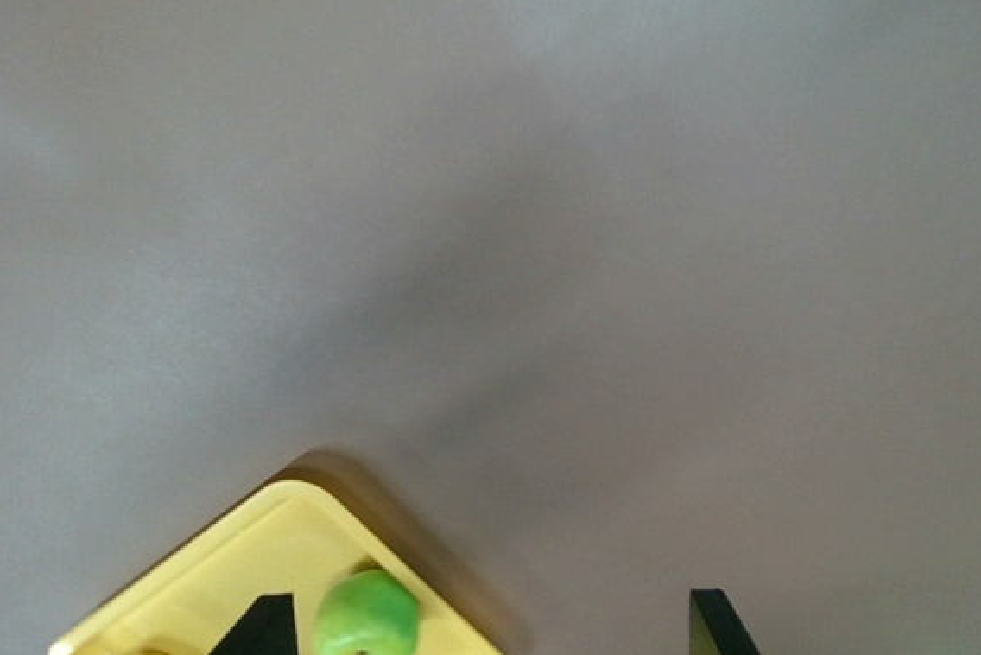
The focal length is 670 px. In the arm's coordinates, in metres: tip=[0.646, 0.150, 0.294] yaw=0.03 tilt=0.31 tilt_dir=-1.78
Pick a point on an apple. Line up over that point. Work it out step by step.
Apple: at (368, 628)
Spot straight below the gripper: (551, 265)
Gap right in the image ≈ -0.131 m
Gap up in the image ≈ -0.260 m
Image right, in the arm's axes = (cos(yaw), sin(yaw)) = (cos(0.03), sin(0.03)) = (1.000, 0.030)
Image up, in the arm's axes = (-sin(yaw), cos(yaw)) = (-0.030, 1.000)
Move = gap right · image right + gap up · image up = -0.131 · (1.000, 0.030) + (-0.260) · (-0.030, 1.000) = (-0.123, -0.264) m
Target = tip + move = (0.646, 0.150) + (-0.123, -0.264) = (0.523, -0.114) m
Distance to move = √((-0.123)² + (-0.264)²) = 0.291 m
Lined up before the move (within 0.02 m)? 0.291 ≥ 0.02, so no
